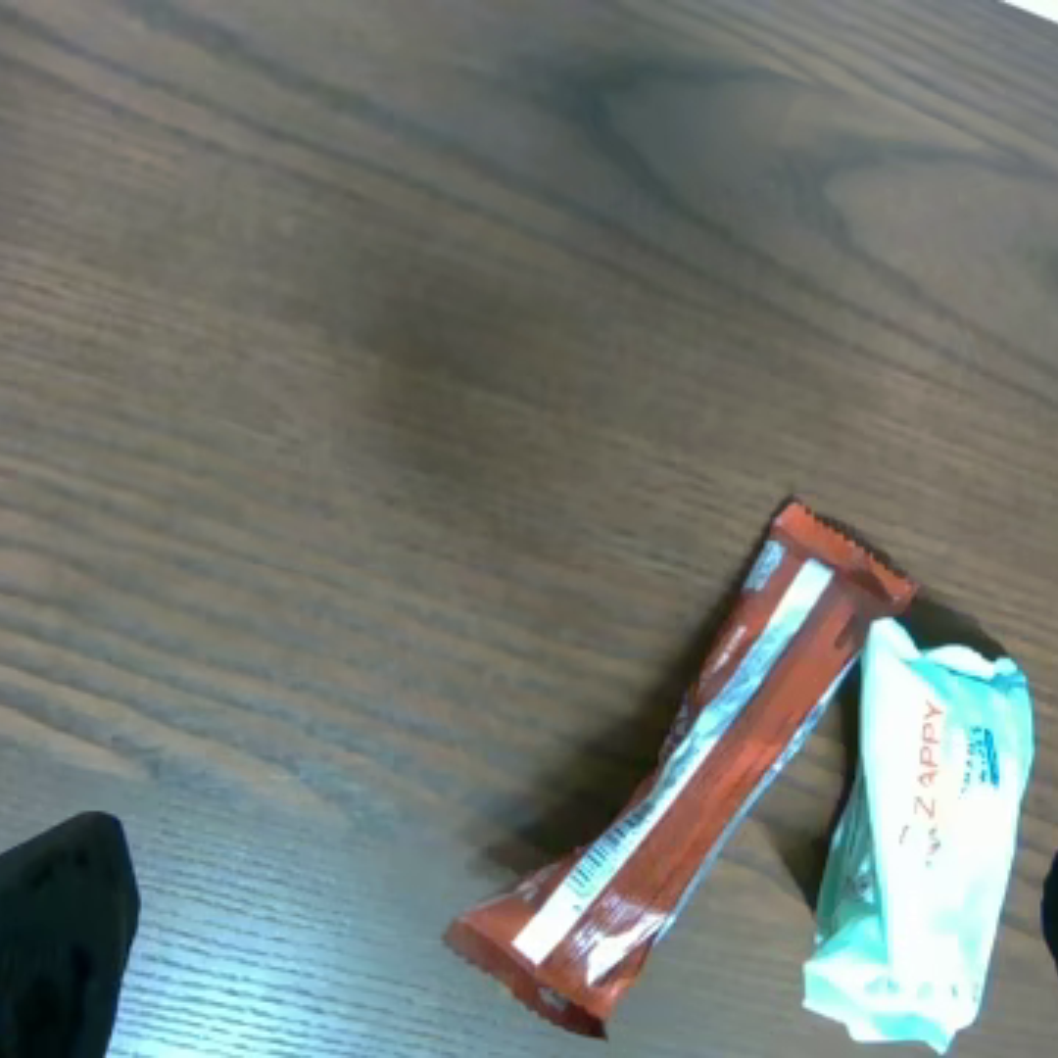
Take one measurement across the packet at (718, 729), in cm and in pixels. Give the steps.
Real size ≈ 17.5 cm
Edge pixels: (514, 996), (862, 544)
Apparent size = √((862 − 514)² + (996 − 544)²) = 570 px
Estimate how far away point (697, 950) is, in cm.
29.7
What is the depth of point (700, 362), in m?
0.323
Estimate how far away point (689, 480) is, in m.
0.317
